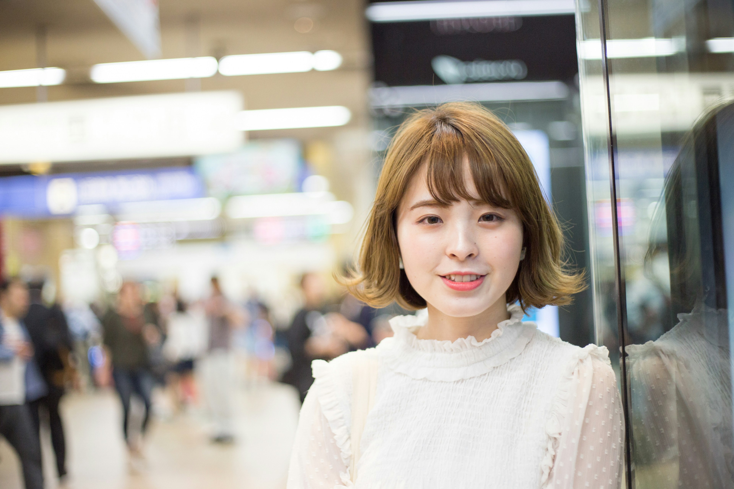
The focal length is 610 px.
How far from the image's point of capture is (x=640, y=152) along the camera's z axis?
105 centimetres

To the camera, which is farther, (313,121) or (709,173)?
(313,121)

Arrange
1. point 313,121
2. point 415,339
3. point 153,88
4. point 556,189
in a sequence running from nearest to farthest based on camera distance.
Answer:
1. point 415,339
2. point 556,189
3. point 153,88
4. point 313,121

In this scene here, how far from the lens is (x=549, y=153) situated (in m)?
3.50

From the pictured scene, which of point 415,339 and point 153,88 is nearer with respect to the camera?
point 415,339

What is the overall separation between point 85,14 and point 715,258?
4.76 meters

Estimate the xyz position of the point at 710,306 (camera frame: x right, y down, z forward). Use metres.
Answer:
(0.53, 0.10, 0.94)

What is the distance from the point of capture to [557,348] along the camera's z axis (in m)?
1.07

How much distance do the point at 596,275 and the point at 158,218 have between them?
11.9 meters

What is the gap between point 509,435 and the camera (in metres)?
1.01

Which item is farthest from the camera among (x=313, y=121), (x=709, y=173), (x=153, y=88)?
(x=313, y=121)

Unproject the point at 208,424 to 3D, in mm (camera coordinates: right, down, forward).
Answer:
(-2192, 2490, 8422)

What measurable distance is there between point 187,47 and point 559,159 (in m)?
3.52

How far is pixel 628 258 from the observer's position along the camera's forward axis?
42.9 inches

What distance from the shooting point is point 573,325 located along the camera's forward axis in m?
3.38

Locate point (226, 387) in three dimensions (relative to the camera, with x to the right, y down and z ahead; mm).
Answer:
(-1676, 1702, 7234)

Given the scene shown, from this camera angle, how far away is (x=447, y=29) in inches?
135

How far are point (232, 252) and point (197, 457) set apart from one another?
521 inches

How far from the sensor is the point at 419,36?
11.3 ft

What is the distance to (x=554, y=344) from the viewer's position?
3.58 ft

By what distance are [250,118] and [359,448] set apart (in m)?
6.41

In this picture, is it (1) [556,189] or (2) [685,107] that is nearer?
(2) [685,107]

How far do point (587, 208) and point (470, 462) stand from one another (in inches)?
24.1
